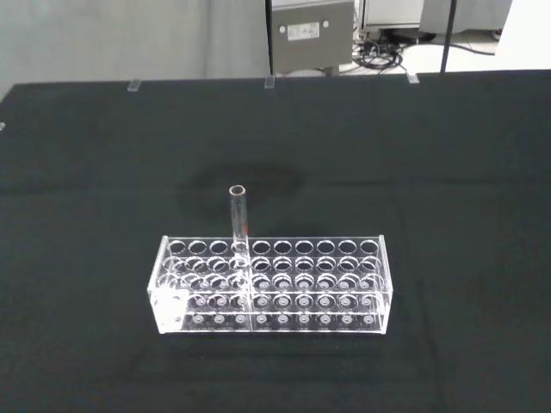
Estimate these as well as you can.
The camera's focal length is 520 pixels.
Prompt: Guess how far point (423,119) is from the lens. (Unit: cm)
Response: I'd say 89.6 centimeters.

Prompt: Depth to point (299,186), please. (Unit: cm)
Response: I'd estimate 77.2 centimeters.

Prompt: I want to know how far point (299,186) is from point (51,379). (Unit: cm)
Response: My estimate is 40.5 centimeters.

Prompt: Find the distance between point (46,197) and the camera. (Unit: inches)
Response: 30.3 inches, roughly.

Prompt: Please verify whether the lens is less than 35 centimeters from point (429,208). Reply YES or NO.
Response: NO

